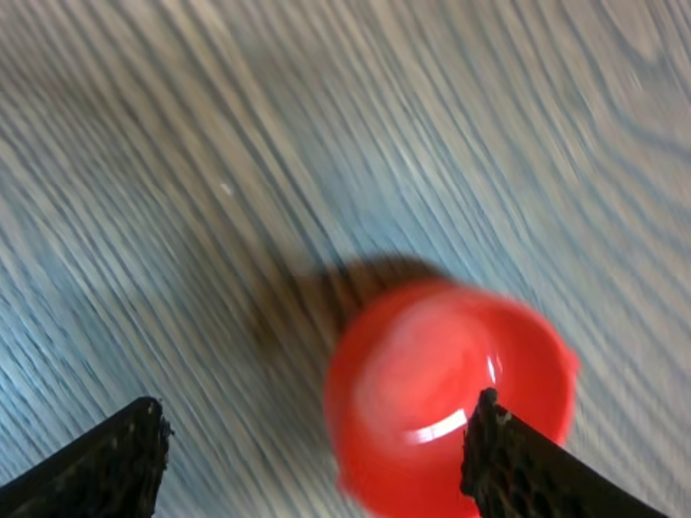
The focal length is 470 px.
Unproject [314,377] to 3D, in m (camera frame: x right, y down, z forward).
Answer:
(-0.009, 0.036, 0.140)

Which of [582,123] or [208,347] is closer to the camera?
[208,347]

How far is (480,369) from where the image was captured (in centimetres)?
13.7

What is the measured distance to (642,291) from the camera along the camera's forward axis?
6.37 inches

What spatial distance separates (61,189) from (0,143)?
0.02 meters

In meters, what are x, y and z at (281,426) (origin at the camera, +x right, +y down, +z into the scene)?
(-0.019, 0.050, 0.139)

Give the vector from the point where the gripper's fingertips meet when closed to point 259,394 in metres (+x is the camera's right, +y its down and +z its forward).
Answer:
(-0.020, 0.006, 0.042)

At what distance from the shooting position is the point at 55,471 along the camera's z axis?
0.207 feet

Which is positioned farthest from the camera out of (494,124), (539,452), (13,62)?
(494,124)

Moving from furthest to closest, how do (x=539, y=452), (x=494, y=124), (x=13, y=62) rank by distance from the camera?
(x=494, y=124), (x=13, y=62), (x=539, y=452)

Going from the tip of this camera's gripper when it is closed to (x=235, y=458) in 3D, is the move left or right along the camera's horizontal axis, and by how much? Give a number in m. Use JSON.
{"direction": "left", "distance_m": 0.027}

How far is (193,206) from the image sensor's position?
0.13 meters

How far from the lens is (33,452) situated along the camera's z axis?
12.5 cm

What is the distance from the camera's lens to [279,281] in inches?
5.34

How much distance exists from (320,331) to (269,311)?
16mm

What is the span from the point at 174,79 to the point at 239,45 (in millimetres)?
20

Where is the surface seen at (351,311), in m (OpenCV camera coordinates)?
(0.002, 0.016, 0.141)

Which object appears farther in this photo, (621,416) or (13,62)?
(621,416)

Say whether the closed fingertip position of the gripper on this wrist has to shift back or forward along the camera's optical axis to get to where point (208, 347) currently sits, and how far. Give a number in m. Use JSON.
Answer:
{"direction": "forward", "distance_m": 0.038}

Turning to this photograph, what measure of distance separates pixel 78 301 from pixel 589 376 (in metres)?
0.16

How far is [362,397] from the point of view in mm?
131

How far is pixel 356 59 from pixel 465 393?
0.10m

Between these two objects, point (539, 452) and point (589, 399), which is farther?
point (589, 399)

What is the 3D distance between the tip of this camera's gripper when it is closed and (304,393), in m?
0.04

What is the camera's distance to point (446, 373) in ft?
0.44

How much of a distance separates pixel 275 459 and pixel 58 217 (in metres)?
0.09

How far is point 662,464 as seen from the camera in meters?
0.17
